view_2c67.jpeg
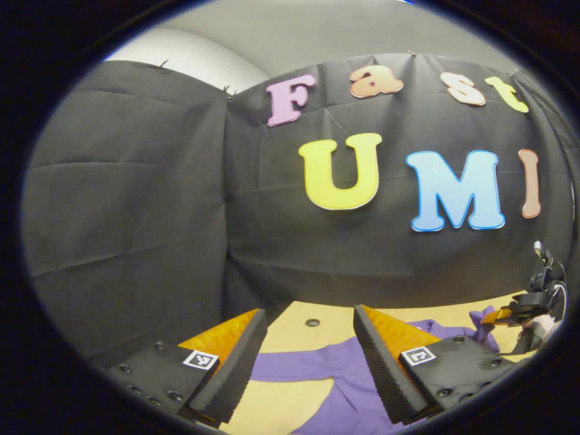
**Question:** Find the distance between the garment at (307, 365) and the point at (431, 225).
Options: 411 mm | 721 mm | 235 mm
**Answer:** 721 mm

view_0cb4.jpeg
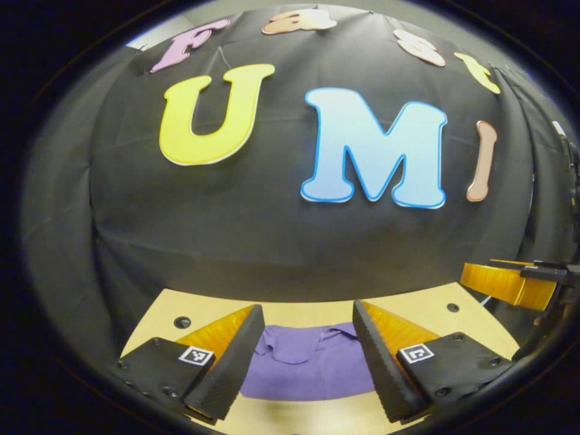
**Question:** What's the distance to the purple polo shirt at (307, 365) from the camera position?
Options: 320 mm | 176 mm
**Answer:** 320 mm

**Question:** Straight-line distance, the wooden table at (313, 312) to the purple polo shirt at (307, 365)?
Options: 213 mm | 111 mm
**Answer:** 213 mm

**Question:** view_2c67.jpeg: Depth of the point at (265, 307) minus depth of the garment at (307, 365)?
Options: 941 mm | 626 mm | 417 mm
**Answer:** 626 mm

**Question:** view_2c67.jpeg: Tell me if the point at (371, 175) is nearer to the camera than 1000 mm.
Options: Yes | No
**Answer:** Yes

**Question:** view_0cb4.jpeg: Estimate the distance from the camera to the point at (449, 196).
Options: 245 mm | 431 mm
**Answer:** 431 mm

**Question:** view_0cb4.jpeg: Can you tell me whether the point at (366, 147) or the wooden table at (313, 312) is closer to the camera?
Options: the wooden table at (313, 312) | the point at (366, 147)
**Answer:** the point at (366, 147)

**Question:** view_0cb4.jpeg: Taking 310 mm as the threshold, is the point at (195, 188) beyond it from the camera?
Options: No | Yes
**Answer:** Yes

